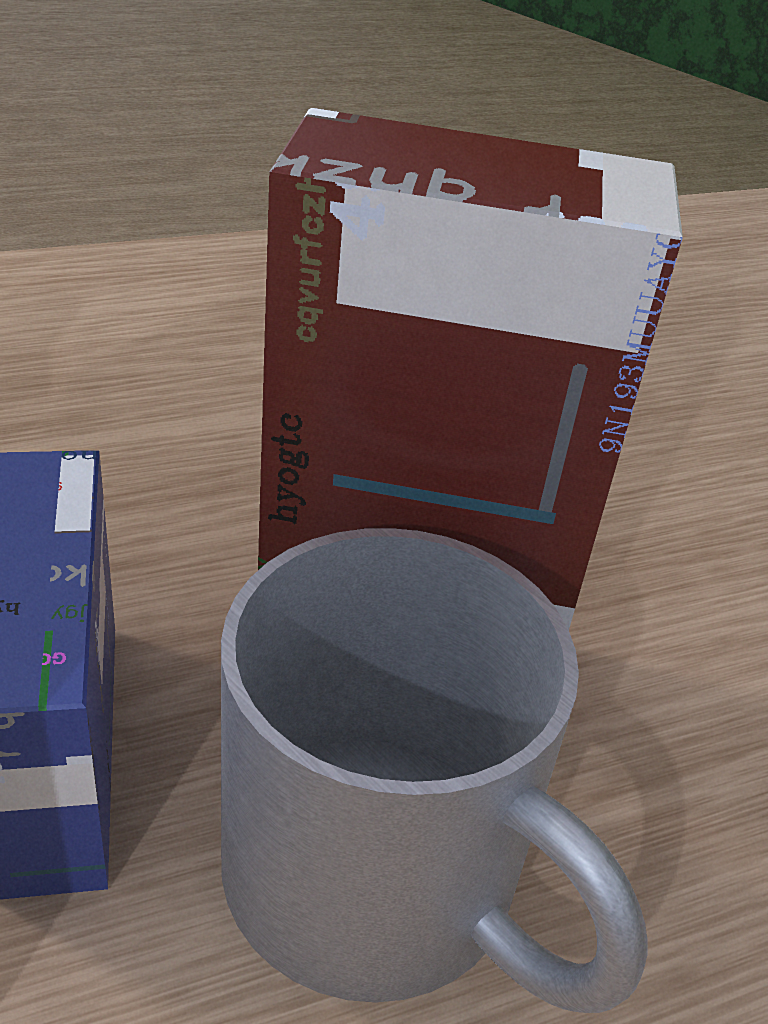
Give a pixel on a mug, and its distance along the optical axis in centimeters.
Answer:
[410,705], 30.4 centimeters

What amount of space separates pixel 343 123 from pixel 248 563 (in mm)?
165

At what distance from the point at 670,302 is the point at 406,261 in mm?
345

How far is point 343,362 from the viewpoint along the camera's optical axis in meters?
0.26

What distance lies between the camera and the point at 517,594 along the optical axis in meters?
0.26

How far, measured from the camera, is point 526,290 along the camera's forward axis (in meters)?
0.24

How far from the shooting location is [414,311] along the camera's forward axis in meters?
0.25

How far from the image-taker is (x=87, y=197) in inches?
84.89

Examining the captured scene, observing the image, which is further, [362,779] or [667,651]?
[667,651]

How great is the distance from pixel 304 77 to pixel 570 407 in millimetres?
2788

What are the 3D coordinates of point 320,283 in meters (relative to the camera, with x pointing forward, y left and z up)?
(0.247, 0.014, 0.052)

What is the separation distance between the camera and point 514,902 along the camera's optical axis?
28.5 centimetres

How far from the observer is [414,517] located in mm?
285

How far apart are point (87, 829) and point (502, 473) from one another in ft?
0.43

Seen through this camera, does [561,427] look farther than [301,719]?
No

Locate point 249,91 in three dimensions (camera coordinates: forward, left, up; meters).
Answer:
(2.694, 0.331, 1.036)

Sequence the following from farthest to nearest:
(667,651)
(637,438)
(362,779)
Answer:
1. (637,438)
2. (667,651)
3. (362,779)

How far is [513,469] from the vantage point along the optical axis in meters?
0.27
